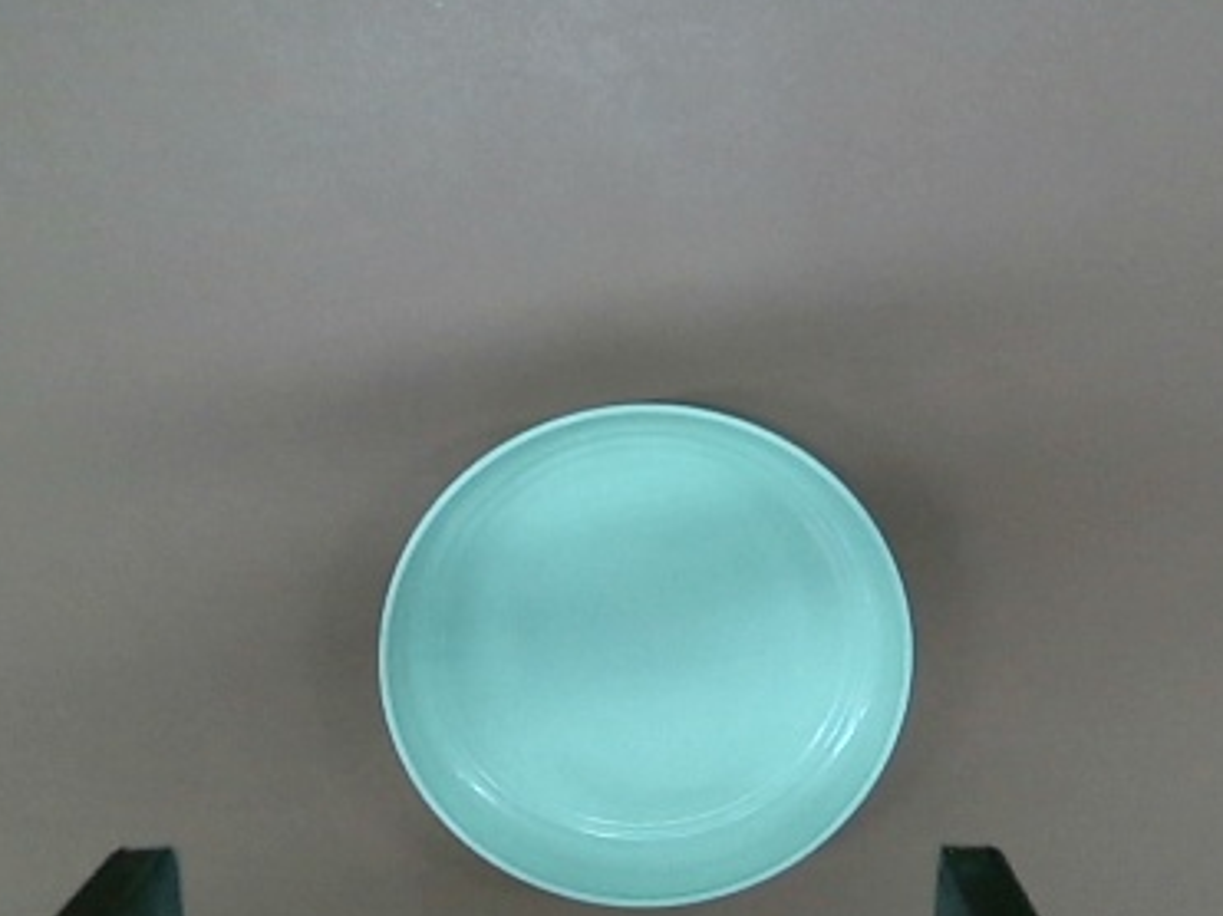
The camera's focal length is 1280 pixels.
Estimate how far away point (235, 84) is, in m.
0.460
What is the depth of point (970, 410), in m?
0.488
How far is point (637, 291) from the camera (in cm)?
47.7
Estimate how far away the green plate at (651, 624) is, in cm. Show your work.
True size ~ 19.7 cm
Edge pixels: (380, 655), (908, 655)
Size in pixels = 908 - 380 = 528 px
Distance from the camera = focal length * true size / size in pixels = 1280 * 19.7 / 528 = 47.8 cm
